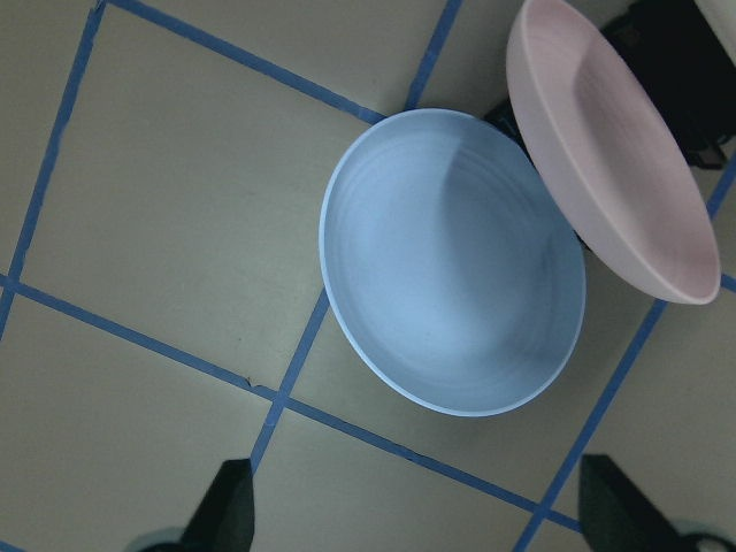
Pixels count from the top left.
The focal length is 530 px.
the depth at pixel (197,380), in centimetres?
Approx. 43.8 cm
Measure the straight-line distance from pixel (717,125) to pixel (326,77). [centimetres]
Approx. 27.5 cm
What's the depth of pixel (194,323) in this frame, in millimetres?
Approx. 429 mm
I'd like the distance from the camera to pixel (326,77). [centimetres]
Approx. 39.1 cm
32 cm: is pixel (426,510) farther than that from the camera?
Yep
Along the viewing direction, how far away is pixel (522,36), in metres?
Approx. 0.255 m
